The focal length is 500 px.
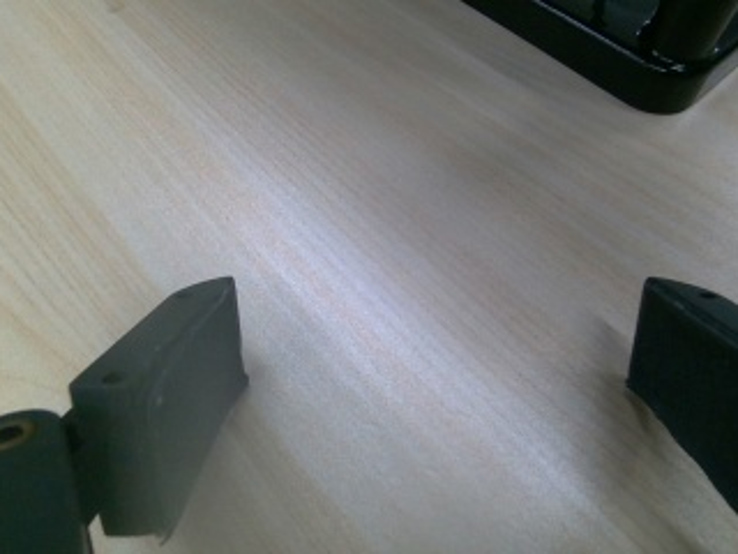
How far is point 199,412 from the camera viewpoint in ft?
0.253

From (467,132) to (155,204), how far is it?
8.2 centimetres

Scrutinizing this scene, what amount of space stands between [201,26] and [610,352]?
15.2cm

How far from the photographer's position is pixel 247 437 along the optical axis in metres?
0.098

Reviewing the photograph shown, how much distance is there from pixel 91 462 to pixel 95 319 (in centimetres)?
5.7

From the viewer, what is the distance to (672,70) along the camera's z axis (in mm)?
124

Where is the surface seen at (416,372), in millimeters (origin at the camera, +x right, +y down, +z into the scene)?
(10, 20, 103)

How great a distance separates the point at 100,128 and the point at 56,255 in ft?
0.135

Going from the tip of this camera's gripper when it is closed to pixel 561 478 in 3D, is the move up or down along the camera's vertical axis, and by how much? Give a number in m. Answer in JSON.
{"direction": "down", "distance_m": 0.029}

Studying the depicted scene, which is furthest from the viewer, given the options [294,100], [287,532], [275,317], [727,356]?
[294,100]

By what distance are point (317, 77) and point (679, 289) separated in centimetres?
11.1

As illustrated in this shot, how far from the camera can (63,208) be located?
0.418 feet

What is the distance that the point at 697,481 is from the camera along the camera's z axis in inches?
3.54

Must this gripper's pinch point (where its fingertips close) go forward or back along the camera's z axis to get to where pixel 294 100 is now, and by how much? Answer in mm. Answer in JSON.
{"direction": "forward", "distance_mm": 31}

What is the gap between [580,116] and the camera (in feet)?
0.441

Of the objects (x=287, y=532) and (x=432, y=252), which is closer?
(x=287, y=532)

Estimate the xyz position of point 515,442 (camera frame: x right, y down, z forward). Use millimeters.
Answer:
(28, 32, 95)

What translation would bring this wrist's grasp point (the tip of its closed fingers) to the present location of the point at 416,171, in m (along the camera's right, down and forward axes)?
(-0.002, -0.035, 0.016)

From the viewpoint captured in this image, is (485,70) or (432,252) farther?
(485,70)

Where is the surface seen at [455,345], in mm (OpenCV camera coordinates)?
(18, 14, 105)

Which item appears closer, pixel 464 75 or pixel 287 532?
pixel 287 532

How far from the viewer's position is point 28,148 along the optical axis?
0.453ft

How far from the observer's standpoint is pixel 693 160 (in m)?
0.126

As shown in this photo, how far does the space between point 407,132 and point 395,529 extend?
0.096m

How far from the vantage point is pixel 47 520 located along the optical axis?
4.9 centimetres

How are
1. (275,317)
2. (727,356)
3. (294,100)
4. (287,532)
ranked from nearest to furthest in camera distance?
(727,356) < (287,532) < (275,317) < (294,100)

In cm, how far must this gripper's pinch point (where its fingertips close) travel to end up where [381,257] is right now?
1.7
